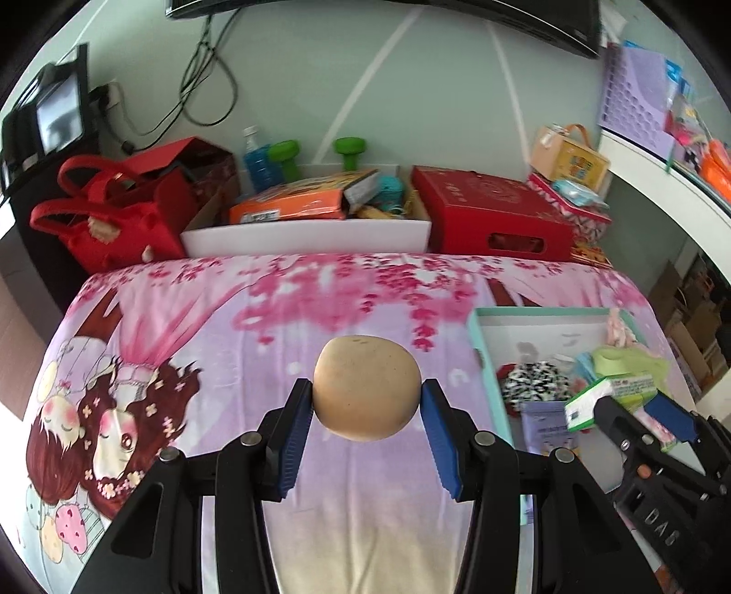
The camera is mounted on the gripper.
Prompt: Which of pixel (343, 262) and pixel (561, 410) is at the greater distance from the camera?
Response: pixel (343, 262)

Prompt: Which of pixel (393, 328) and pixel (344, 344) is at the greater distance from the camera?
Response: pixel (393, 328)

Prompt: Which of pixel (131, 217) and pixel (178, 141) is at the greater distance from the camera?
Response: pixel (178, 141)

